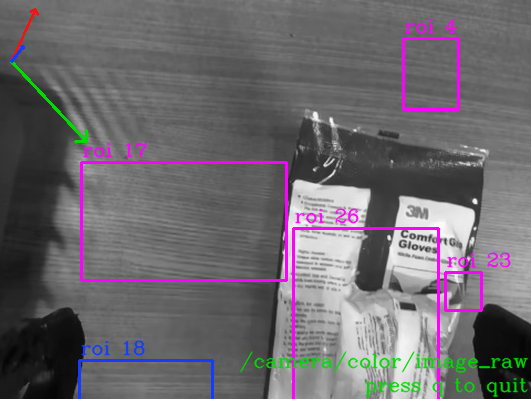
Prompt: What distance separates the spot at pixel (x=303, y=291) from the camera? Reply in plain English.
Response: Its depth is about 227 mm.

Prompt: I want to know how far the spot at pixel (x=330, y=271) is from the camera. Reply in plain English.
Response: It's roughly 230 mm from the lens.

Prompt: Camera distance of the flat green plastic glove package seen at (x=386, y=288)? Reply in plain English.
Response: About 232 mm from the camera.

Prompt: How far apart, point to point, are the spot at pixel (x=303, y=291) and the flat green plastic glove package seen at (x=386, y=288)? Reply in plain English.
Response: Roughly 56 mm in a straight line.

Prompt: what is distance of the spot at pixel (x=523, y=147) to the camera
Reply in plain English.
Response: I'd estimate 257 mm.

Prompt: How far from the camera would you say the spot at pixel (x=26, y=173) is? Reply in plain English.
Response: I'd say 238 mm.

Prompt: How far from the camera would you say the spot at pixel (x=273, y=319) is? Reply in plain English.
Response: Looks like 227 mm.

